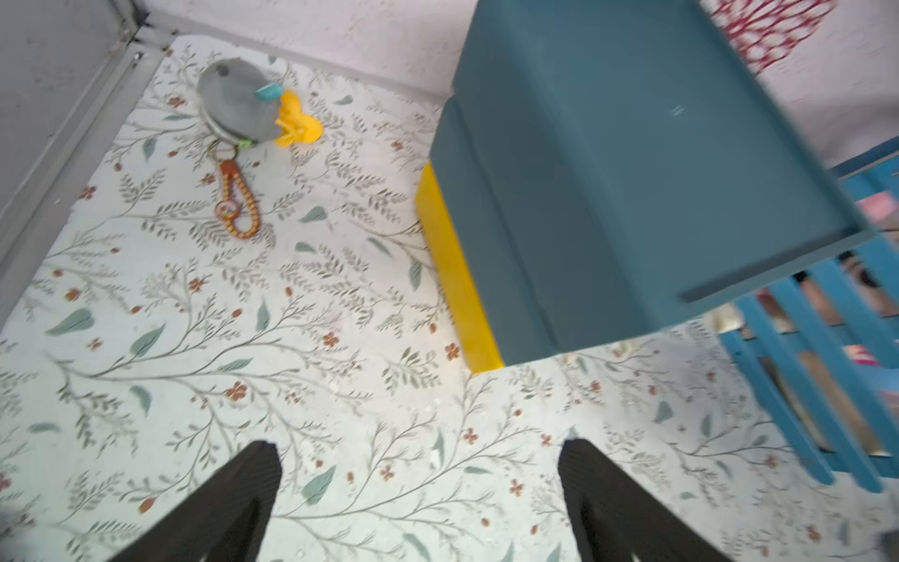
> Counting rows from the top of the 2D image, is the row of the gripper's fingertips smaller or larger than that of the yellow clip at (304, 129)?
Larger
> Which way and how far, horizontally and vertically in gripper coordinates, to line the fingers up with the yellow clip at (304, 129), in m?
Left: 0.147 m / up: 0.067 m
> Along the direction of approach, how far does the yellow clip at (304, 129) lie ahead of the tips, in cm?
Around 35.1 cm
